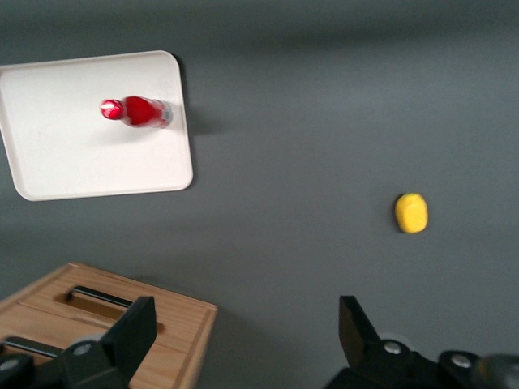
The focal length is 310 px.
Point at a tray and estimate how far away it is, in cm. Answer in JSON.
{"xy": [81, 155], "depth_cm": 63.2}
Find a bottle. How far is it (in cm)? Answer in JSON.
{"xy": [136, 111], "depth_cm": 47.3}
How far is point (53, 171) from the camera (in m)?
0.64
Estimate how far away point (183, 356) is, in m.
0.52
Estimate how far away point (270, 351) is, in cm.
71.0
